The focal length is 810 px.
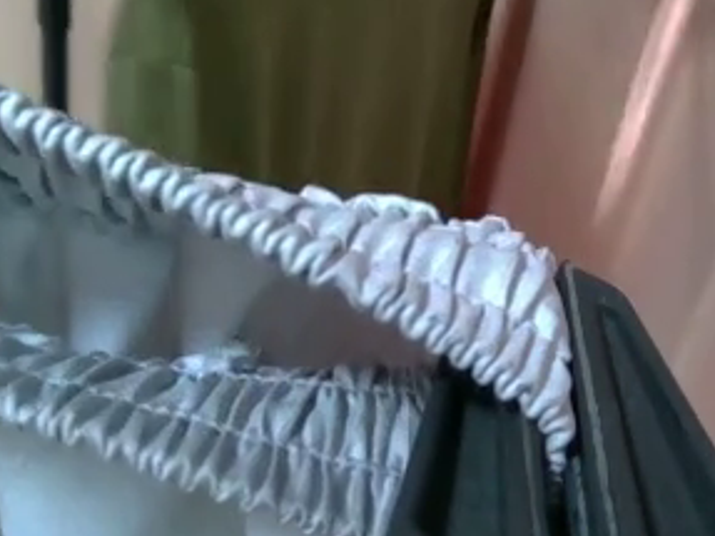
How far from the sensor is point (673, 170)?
1.815 feet

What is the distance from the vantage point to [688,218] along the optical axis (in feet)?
1.840

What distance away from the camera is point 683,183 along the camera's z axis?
21.77 inches

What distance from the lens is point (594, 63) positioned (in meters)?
0.555

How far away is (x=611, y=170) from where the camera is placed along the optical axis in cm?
57.8

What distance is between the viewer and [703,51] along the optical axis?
51.1cm

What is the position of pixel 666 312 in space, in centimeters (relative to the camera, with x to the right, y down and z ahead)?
(24.0, 3.4, 60.0)

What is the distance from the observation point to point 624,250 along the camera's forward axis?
0.598 metres

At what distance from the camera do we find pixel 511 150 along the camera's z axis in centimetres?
62.0

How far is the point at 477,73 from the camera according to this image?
0.624 meters
